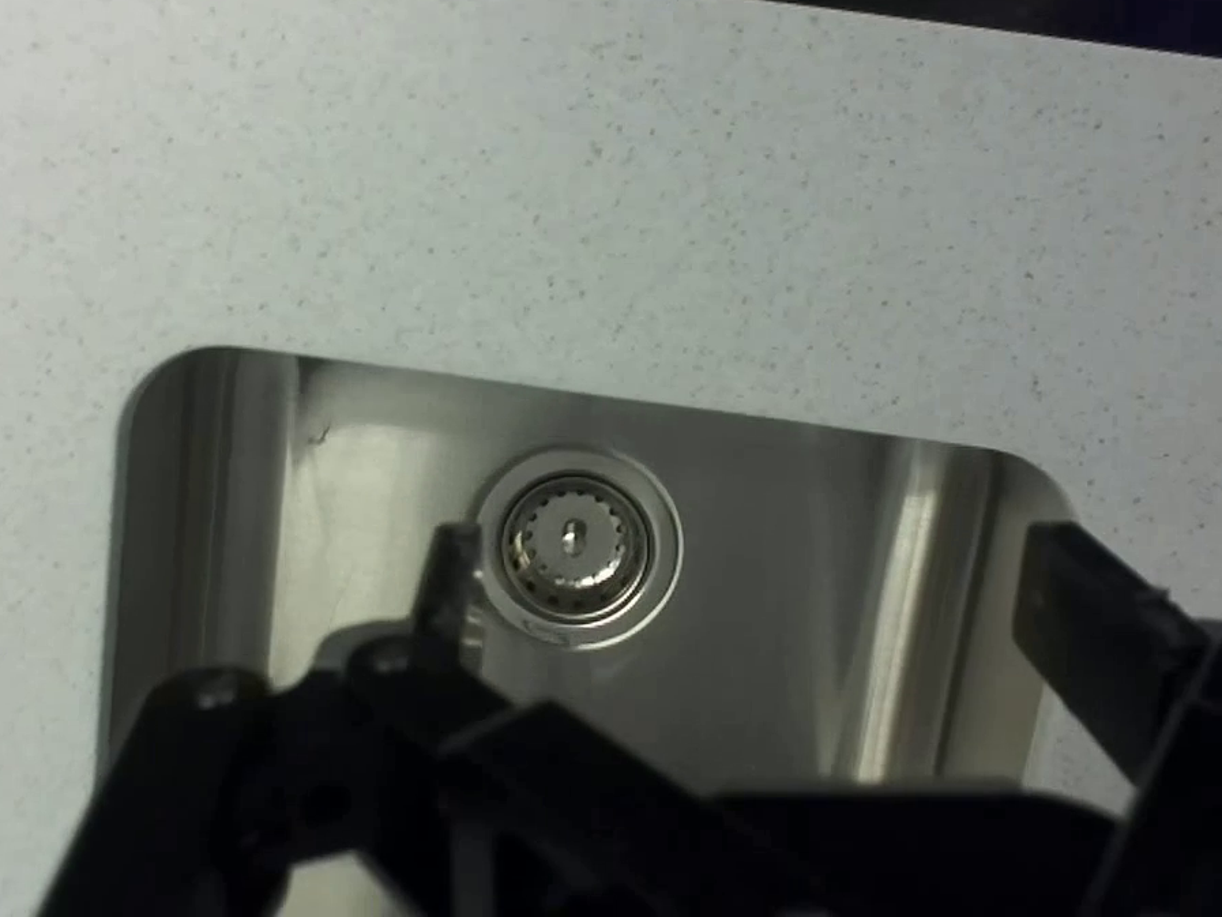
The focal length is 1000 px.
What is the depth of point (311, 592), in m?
0.57
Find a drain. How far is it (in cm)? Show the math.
Location: (575, 517)
Edges: (570, 450), (591, 645)
Span in the image = sqrt((591 - 570)^2 + (645 - 450)^2) = 196 px
True span ≈ 11.2 cm
Distance = focal length * true span / span in the image = 1000 * 11.2 / 196 = 57.1 cm
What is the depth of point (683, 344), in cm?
38.1
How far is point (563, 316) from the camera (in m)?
0.38
